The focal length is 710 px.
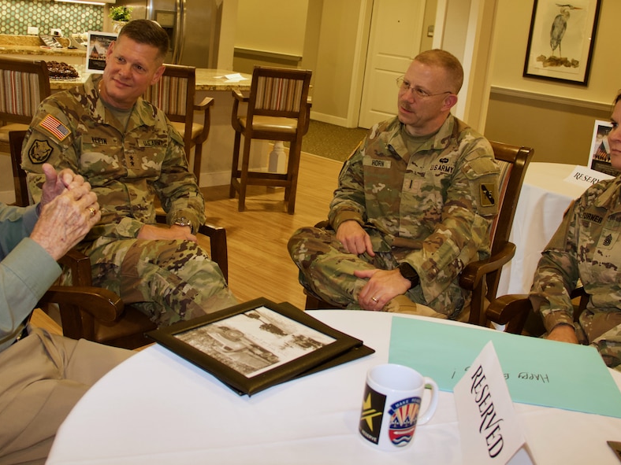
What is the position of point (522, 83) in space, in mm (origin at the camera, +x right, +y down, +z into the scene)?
(2090, -1475, 7105)

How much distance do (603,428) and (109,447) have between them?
0.84m

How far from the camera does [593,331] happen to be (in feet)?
6.69

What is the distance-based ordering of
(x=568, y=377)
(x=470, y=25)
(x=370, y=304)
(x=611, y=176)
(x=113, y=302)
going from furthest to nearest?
(x=470, y=25), (x=611, y=176), (x=370, y=304), (x=113, y=302), (x=568, y=377)

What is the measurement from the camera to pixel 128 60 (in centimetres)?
246

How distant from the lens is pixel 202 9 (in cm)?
724

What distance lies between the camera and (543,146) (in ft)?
22.9

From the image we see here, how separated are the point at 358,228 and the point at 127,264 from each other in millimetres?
825

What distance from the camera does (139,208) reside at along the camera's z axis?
2.57 meters

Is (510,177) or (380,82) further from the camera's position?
(380,82)

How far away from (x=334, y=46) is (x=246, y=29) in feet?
4.20

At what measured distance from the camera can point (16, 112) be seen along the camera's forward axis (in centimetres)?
408

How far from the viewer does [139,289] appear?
2.26 meters

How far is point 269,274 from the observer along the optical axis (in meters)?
3.97

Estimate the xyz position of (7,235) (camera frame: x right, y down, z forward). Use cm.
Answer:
(-78, 1, 181)

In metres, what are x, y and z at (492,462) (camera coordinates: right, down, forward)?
(0.26, 0.33, 1.03)

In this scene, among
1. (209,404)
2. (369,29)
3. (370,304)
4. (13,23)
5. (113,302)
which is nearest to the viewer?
(209,404)

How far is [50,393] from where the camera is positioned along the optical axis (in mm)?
1491

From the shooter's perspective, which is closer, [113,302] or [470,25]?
[113,302]

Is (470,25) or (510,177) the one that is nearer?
(510,177)

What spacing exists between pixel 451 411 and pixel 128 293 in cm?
132

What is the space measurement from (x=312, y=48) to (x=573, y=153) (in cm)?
407

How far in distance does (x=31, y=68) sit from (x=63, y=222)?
9.07 feet
